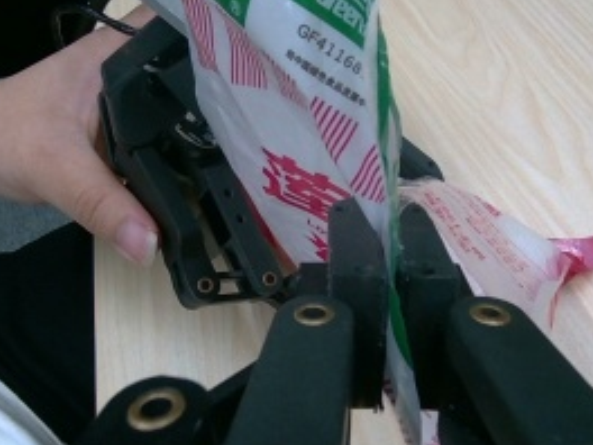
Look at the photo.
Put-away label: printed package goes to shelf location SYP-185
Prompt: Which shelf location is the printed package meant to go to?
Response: SYP-185

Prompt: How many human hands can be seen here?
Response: One

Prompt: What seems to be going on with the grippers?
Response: Gripping a printed plastic package

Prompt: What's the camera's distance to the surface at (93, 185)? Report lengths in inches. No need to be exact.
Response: The camera is 7 inches from the surface at (93, 185).

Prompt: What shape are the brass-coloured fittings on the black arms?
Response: Round, ring-like

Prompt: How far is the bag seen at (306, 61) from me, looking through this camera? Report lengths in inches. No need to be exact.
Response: I'd estimate 3 inches.

